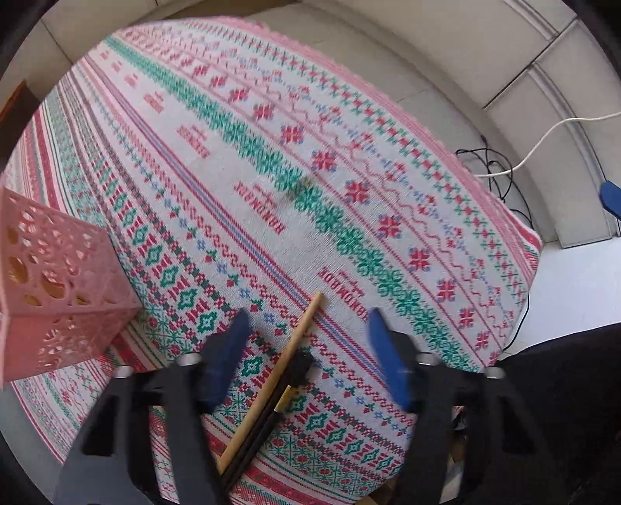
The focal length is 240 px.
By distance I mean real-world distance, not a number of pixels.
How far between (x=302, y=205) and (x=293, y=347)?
0.080 metres

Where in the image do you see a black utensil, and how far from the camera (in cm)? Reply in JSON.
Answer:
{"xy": [271, 403], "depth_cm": 11.8}

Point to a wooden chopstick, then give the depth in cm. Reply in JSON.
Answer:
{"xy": [287, 355], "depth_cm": 12.3}

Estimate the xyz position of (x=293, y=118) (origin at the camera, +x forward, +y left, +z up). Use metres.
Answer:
(0.143, 0.011, 0.091)

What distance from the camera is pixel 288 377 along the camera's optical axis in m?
0.121

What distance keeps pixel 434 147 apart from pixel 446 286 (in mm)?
102

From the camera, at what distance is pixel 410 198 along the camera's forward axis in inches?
5.60

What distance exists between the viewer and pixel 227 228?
13.1cm

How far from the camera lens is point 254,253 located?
0.429 feet

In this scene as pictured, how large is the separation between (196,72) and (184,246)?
0.505 feet

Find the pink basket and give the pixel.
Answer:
(57, 295)

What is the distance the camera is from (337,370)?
4.97 inches

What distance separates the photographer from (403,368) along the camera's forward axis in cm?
7.6

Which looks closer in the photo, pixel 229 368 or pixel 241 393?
pixel 229 368

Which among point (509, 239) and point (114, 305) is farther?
point (509, 239)

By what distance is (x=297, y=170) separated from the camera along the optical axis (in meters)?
0.137

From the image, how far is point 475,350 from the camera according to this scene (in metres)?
0.135

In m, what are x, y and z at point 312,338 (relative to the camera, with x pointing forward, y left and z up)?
(0.128, -0.001, -0.047)

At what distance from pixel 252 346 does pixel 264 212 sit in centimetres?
7.6

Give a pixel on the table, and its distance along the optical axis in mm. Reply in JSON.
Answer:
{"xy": [349, 163], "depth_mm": 142}

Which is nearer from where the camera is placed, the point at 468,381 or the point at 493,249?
the point at 468,381
